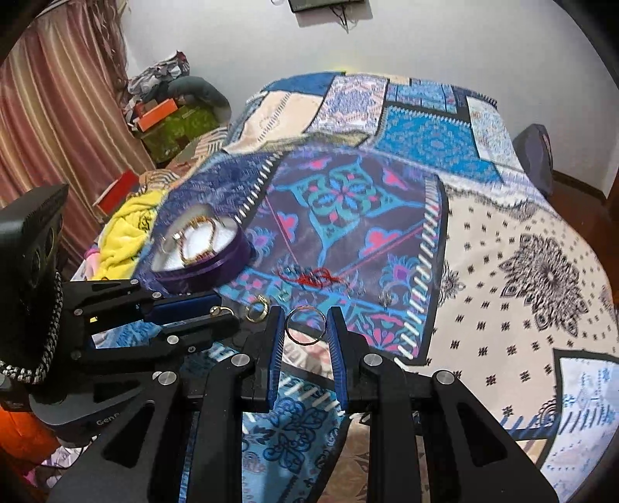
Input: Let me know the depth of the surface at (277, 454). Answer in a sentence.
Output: The estimated depth of the surface at (277, 454) from the camera is 11.5 centimeters.
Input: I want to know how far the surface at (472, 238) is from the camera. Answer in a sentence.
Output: The surface at (472, 238) is at a depth of 17.2 centimeters.
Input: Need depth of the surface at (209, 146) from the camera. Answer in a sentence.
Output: The estimated depth of the surface at (209, 146) from the camera is 98.1 centimeters.
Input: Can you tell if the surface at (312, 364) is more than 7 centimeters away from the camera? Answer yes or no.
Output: yes
